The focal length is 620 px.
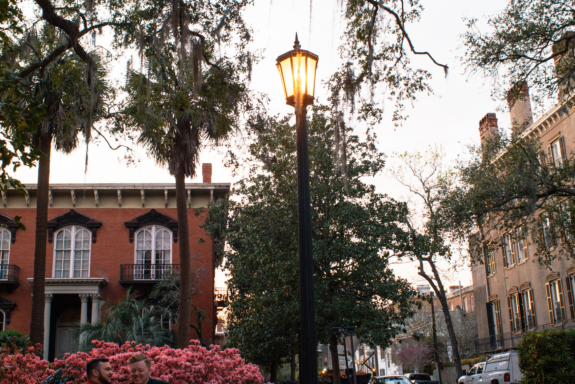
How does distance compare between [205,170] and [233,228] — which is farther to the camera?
[205,170]

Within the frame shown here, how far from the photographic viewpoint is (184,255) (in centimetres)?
2175

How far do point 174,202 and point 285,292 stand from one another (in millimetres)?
12828

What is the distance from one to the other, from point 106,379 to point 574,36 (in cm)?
1385

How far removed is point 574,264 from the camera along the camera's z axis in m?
30.1

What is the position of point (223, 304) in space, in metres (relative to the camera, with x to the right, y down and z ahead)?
(-3.50, 6.10, 33.50)

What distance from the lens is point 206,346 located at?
28939mm

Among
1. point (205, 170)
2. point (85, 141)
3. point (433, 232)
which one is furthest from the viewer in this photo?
point (205, 170)

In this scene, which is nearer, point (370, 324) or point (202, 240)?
point (370, 324)

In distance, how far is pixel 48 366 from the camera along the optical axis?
31.0 ft

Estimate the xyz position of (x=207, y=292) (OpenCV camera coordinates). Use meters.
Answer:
(-4.25, 5.36, 32.84)

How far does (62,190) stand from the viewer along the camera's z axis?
3363cm

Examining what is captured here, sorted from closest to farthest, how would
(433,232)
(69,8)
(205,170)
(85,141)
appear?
(69,8) → (85,141) → (433,232) → (205,170)

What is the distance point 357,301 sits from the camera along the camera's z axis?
23196mm

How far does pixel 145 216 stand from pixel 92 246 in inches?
131

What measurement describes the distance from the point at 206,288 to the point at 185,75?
23069 millimetres

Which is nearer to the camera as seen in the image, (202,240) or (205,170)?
(202,240)

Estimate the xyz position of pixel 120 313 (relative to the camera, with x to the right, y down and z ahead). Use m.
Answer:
(-7.47, 5.43, 27.50)

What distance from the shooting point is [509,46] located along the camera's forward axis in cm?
1596

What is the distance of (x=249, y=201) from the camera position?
25840 mm

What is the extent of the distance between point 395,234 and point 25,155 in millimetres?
19815

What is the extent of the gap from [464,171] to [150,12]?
559 inches

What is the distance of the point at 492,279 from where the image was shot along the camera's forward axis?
131 ft
